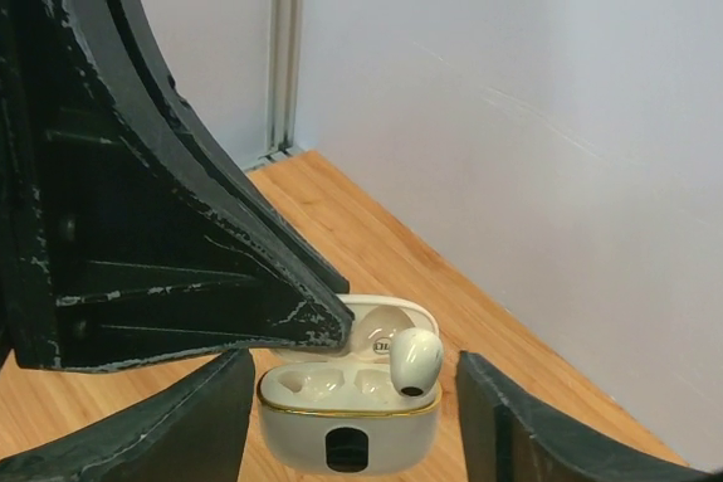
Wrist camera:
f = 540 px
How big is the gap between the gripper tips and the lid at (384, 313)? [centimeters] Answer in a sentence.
Right now, the lid at (384, 313) is 2cm from the gripper tips.

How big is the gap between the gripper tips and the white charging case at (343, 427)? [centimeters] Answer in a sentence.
Right now, the white charging case at (343, 427) is 2cm from the gripper tips.

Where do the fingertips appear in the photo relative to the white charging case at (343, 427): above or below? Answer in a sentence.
In the photo, the fingertips are above the white charging case at (343, 427).

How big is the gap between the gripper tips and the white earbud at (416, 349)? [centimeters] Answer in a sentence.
Right now, the white earbud at (416, 349) is 2cm from the gripper tips.

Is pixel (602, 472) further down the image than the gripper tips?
Yes.

